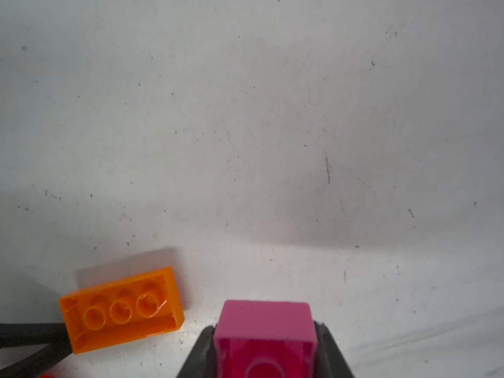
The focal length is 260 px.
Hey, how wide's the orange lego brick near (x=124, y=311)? 3.3 centimeters
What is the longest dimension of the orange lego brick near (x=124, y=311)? 6.4 centimeters
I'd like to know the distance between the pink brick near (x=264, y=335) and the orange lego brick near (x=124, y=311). 10.5 centimeters
